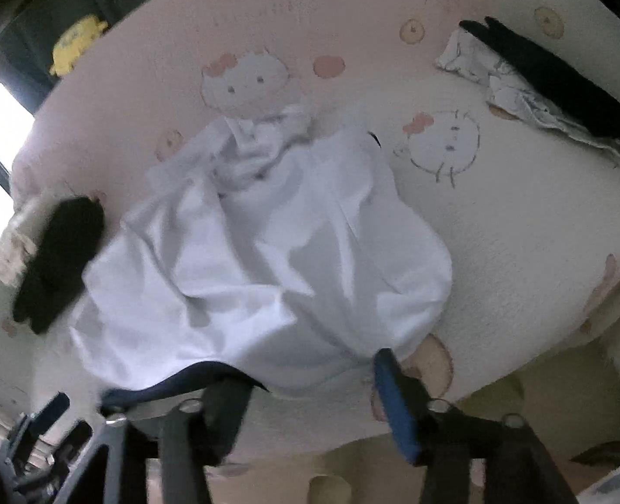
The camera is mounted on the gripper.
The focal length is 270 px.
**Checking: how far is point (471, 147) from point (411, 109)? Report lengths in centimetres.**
roughly 12 centimetres

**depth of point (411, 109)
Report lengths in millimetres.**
Its depth is about 306 millimetres.

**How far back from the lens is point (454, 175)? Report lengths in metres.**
Maybe 0.21 metres.

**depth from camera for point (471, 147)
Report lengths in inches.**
Roughly 9 inches.

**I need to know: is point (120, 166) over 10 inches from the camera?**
yes

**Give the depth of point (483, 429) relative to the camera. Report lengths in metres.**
Roughly 0.05 metres from the viewpoint.

